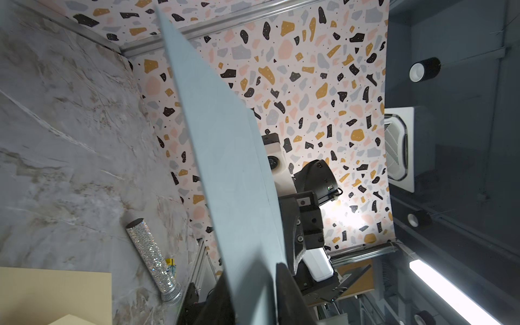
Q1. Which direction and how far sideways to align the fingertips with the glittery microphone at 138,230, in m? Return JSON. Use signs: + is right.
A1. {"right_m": -0.267}

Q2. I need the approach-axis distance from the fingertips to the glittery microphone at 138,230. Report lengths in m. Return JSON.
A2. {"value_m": 0.245}

